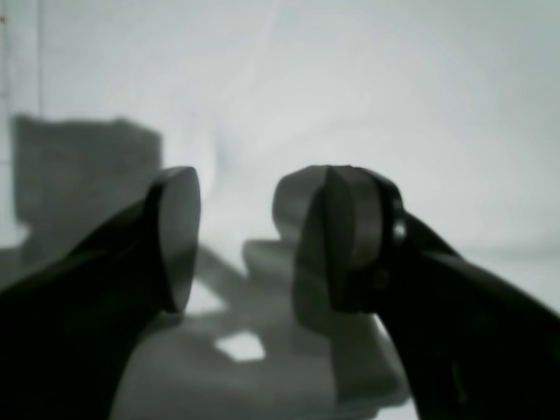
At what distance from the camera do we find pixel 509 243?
130mm

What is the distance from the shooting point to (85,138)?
0.118 metres

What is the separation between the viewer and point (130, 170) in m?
0.118

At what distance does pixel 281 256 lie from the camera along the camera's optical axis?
4.75 inches

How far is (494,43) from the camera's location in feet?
0.454

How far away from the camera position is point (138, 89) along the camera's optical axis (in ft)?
0.398

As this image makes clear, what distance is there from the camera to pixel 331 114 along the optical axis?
5.04 inches

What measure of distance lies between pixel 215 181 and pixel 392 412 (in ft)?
0.336

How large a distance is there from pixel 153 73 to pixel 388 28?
0.298ft

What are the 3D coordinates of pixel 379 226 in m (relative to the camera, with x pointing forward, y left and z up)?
(0.081, -0.024, -0.004)

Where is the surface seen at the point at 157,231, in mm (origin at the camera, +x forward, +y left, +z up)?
(81, 30, -5)

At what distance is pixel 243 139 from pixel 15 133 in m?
0.079

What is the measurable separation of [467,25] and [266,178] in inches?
4.03

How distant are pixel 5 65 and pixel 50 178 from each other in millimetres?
43

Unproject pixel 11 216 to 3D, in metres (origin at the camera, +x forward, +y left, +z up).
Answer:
(0.112, 0.091, -0.002)

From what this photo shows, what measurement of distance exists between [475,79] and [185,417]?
0.164 metres

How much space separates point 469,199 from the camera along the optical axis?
5.12 inches

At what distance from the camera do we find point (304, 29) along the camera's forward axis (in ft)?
0.426
